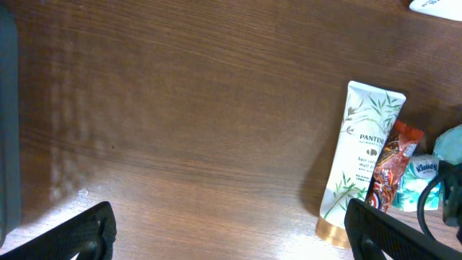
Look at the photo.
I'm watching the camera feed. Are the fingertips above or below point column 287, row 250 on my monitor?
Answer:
above
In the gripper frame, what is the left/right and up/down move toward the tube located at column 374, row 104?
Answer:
right by 18.1 cm; down by 2.8 cm
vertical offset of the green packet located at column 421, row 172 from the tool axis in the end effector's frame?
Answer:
down by 11.0 cm
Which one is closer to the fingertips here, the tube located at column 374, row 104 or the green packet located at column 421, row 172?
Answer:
the tube
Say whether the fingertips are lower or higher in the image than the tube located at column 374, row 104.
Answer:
lower
